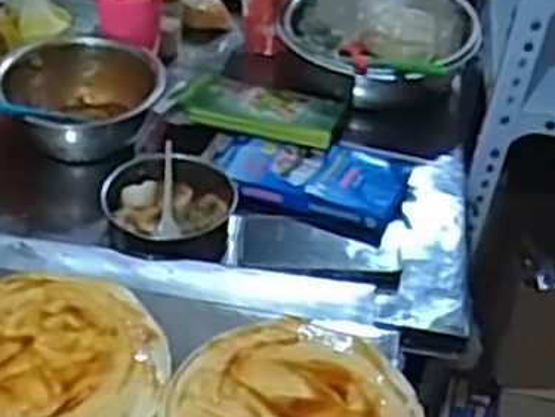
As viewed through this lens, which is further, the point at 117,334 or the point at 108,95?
the point at 108,95

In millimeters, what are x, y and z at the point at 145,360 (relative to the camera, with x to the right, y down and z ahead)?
(-108, 124, 776)

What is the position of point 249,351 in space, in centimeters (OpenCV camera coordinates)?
(-2.3, 11.7, 78.2)

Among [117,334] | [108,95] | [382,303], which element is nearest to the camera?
[117,334]

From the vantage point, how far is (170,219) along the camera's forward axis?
1.022m

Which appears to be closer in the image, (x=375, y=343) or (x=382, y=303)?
(x=375, y=343)

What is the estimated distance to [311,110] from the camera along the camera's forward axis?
115.4 centimetres

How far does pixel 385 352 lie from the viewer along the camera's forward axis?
0.811 metres

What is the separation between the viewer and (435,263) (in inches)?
39.90

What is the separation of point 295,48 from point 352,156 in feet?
0.616

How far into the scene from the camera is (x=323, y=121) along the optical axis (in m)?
1.139

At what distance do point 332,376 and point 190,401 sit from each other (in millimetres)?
117

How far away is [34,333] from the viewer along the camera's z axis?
0.782 metres

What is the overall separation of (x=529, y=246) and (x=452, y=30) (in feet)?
2.086

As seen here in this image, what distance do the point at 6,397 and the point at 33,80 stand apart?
20.74 inches

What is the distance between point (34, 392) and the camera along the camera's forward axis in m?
0.740

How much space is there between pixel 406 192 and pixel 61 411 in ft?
1.647

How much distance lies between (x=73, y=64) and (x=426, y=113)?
44.9 cm

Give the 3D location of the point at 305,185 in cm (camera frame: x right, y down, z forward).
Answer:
(3.1, -2.5, 105.2)

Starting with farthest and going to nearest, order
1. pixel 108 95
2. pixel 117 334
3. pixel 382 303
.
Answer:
1. pixel 108 95
2. pixel 382 303
3. pixel 117 334

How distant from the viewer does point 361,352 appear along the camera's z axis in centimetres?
79.0

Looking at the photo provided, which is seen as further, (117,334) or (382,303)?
(382,303)

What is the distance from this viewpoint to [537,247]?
1.804 m
